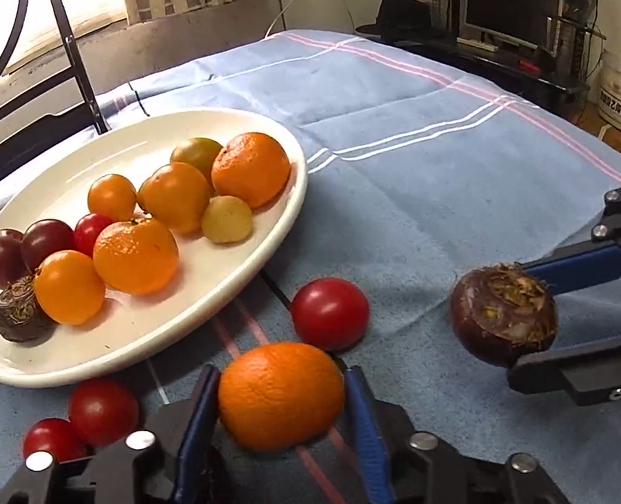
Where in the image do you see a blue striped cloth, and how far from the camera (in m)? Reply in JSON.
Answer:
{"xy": [456, 190], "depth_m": 0.223}

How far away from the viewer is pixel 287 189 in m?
0.193

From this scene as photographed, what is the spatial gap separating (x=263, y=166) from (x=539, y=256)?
0.169 metres

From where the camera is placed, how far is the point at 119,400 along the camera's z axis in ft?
0.370

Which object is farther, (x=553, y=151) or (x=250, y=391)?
(x=553, y=151)

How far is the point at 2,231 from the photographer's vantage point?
162mm

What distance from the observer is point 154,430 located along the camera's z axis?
0.255 ft

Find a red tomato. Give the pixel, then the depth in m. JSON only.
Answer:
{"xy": [330, 314], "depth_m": 0.133}

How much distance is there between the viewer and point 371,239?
192 millimetres

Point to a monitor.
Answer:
(513,9)

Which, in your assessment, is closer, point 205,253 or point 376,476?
point 376,476

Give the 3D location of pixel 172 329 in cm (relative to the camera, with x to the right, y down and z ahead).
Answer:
(-4.9, 2.7, 11.6)

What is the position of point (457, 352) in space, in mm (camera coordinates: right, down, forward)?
(65, 42, 139)

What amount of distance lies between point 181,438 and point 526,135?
35.2 centimetres

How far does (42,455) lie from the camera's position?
5.4 cm

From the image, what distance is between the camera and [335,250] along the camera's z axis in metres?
0.186

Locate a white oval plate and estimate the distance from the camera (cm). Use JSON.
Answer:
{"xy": [185, 314], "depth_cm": 11.9}

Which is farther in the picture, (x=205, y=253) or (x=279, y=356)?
(x=205, y=253)

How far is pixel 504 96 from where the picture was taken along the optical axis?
1.064 feet

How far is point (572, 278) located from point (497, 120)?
0.246m

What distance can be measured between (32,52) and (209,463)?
1.122 m
